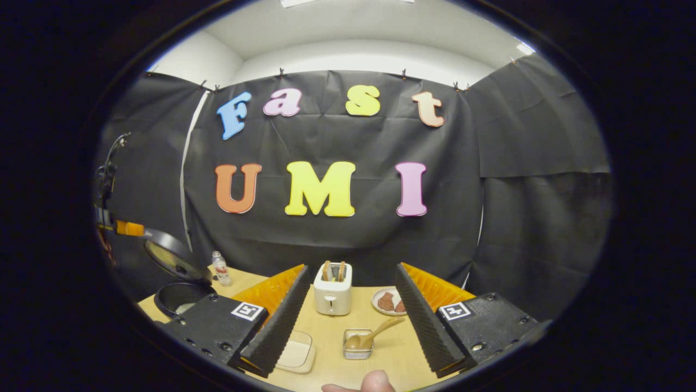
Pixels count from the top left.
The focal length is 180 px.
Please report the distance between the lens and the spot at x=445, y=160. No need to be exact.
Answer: Roughly 89 cm.
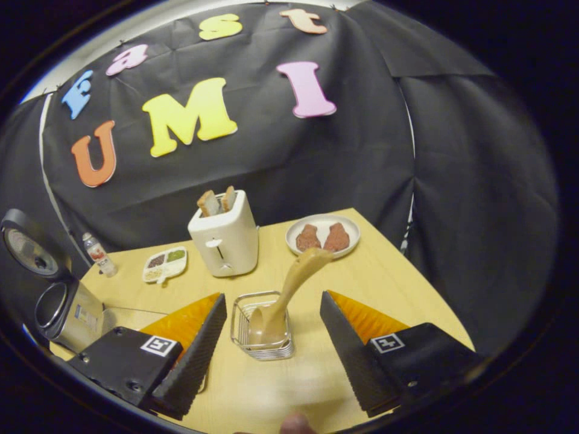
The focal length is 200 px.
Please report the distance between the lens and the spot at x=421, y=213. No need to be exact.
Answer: Roughly 80 cm.
